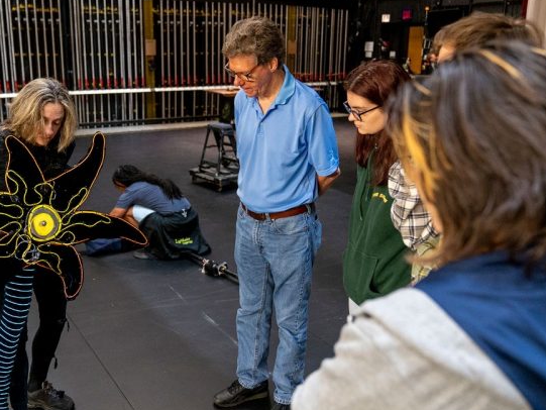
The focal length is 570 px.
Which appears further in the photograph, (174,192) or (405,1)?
(405,1)

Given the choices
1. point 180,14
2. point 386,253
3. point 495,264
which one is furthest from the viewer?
point 180,14

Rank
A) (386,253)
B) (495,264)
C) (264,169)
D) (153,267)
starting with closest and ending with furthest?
(495,264) → (386,253) → (264,169) → (153,267)

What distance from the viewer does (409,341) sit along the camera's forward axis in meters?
0.54

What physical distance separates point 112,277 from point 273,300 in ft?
5.83

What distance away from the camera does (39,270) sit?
2.00m

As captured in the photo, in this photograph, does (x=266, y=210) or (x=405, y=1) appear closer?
(x=266, y=210)

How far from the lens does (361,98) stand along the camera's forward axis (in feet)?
6.15

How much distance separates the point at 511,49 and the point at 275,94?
158cm

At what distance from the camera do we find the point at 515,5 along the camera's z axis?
29.3ft

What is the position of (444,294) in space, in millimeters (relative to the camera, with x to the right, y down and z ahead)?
(162, 85, 562)

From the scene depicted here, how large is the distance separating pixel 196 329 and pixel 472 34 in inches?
86.7

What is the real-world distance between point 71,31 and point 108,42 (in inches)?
26.0

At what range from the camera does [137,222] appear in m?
4.28

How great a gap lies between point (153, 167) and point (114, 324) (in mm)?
4244

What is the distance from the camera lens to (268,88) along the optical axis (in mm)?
2176

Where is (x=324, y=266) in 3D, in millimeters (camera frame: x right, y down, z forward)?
(371, 446, 4233)

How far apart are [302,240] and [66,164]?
0.93 meters

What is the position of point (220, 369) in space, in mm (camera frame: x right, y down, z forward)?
(-257, 801, 2784)

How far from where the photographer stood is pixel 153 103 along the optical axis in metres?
10.5

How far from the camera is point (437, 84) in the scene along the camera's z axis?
0.64 m

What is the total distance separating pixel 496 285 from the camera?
1.87 feet

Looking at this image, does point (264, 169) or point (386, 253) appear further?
point (264, 169)
